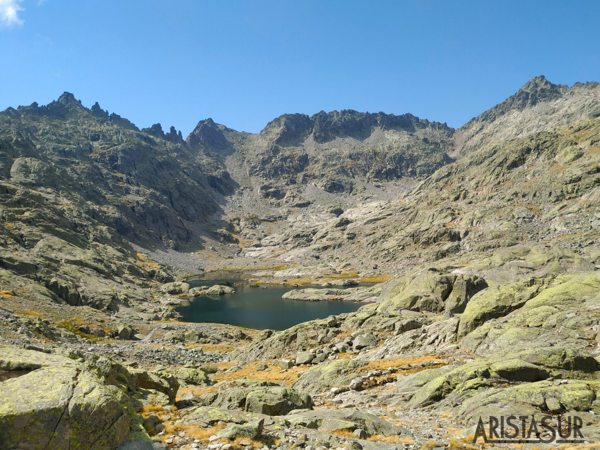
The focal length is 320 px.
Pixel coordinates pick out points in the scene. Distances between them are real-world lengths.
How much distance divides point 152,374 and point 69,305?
56.5 m

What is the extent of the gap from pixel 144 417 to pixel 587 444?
16.5 metres

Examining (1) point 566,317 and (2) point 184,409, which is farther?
(1) point 566,317

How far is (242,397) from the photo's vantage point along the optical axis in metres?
17.0

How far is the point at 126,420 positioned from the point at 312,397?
577 inches

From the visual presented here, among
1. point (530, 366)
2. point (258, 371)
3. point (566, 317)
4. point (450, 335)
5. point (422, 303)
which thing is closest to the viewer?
point (530, 366)

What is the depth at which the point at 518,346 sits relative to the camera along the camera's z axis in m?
21.3

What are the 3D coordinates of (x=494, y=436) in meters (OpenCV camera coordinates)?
(7.38, 8.03, 12.40)

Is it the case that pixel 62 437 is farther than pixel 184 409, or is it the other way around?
pixel 184 409

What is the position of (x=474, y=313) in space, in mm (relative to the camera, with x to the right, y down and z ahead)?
(15499, 7899, 28917)

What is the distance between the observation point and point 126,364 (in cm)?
3107

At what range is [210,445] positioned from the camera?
11.5m

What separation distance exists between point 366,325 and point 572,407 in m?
27.8

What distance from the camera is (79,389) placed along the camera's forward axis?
996 cm

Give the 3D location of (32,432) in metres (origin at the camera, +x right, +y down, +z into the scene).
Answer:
(-7.11, 5.53, 8.56)

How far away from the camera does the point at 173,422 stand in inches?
539

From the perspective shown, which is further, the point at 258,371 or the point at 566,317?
the point at 258,371

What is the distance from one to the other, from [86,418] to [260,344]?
119ft

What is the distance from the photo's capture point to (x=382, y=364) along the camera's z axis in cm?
2554

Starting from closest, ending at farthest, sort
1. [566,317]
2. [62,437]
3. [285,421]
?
[62,437] < [285,421] < [566,317]

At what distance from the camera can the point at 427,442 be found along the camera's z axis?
12401 millimetres

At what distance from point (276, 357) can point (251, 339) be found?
29813mm

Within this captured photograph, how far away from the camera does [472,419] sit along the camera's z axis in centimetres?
1372
